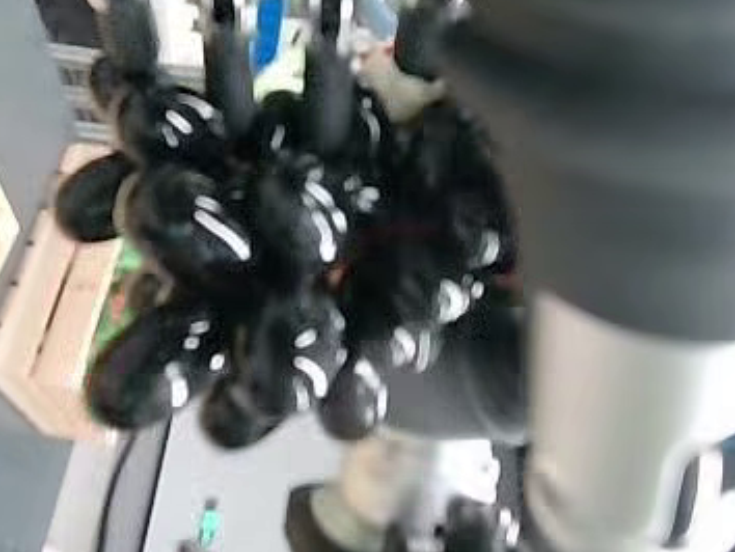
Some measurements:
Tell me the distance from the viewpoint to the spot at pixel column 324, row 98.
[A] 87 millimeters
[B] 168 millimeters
B
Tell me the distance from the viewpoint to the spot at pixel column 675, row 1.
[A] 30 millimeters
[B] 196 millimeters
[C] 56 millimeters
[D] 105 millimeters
C
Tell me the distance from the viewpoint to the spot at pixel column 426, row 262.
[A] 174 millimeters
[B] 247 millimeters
A
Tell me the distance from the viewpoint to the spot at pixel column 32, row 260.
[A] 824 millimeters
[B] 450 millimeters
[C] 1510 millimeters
A
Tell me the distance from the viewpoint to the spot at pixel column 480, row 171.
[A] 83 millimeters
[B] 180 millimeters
B
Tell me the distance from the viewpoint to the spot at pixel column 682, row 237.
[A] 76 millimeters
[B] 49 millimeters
A
